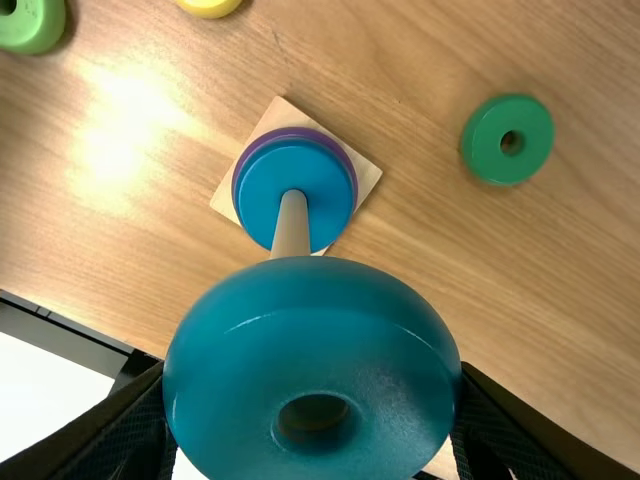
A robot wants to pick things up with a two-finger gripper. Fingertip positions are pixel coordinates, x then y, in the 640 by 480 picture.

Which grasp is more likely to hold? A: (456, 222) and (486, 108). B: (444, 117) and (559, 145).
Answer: B

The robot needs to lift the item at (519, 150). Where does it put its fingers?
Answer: [[482, 196], [520, 77]]

